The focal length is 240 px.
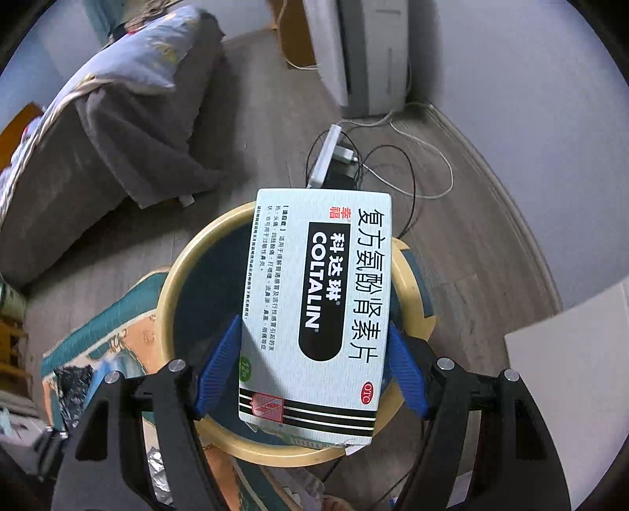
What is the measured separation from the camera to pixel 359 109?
675mm

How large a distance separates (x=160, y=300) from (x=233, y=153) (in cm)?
63.9

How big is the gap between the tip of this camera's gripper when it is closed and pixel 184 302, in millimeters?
176

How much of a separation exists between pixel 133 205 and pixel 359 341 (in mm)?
953

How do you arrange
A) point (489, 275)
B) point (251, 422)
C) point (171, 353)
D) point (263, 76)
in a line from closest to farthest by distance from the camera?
point (251, 422) → point (171, 353) → point (489, 275) → point (263, 76)

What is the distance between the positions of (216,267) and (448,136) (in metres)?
0.699

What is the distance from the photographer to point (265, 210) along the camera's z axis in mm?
118

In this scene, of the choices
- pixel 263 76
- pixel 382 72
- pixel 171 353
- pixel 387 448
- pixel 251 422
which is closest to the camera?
pixel 251 422

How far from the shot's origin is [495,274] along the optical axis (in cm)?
41.8

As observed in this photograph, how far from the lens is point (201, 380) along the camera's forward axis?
7.0 centimetres

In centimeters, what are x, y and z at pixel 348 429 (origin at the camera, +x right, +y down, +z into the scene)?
(1.7, 7.9, 9.0)

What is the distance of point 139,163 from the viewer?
0.429 metres

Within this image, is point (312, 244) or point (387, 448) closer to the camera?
point (312, 244)

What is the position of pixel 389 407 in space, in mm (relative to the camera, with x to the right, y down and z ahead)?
(59, 113, 150)

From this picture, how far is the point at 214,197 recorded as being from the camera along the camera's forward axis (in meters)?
0.639

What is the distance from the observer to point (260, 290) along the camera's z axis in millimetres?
111

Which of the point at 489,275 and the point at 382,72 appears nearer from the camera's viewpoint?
the point at 489,275

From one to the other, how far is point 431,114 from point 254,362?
82.0cm

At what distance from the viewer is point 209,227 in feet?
0.810

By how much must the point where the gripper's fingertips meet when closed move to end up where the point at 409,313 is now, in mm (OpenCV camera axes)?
(78, 9, 51)

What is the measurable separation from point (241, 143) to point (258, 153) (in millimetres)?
105

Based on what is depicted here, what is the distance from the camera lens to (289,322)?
10.5 centimetres

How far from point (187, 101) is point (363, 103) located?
61.4cm

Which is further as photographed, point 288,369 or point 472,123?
point 472,123

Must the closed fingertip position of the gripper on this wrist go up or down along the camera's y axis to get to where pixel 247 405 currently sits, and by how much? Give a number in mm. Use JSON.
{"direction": "down", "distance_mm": 38}

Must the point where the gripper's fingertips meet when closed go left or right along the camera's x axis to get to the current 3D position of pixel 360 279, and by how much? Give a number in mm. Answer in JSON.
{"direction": "right", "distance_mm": 20}

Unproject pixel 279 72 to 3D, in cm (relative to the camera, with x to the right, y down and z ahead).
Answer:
(-16.9, -99.4, 101.1)
